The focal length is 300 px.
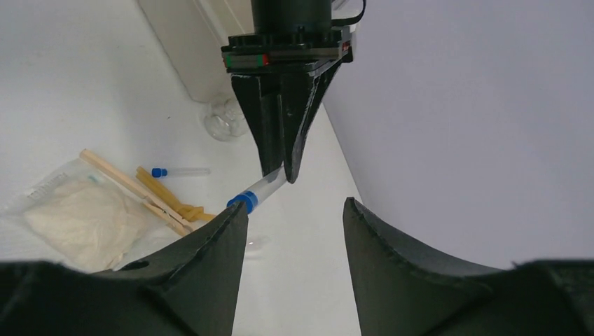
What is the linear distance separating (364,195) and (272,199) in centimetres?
29.3

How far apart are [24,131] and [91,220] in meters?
0.127

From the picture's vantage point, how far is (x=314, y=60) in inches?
7.52

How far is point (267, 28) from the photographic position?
20.1cm

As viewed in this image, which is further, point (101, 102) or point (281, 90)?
point (101, 102)

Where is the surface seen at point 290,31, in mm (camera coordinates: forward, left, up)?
(198, 5, 92)

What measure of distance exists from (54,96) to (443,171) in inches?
25.49

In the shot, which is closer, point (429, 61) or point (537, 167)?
point (537, 167)

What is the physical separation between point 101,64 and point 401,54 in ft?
1.817

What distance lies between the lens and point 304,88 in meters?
0.191

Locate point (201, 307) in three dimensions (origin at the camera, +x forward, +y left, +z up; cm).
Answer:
(7.8, 2.5, -3.5)

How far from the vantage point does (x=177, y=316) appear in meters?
0.063

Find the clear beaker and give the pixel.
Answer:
[225, 119]

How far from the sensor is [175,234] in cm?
38.6

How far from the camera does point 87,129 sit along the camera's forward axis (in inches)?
14.67

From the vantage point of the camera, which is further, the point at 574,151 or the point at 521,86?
the point at 521,86

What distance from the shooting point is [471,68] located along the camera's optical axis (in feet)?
1.834

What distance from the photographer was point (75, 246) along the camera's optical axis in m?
0.302
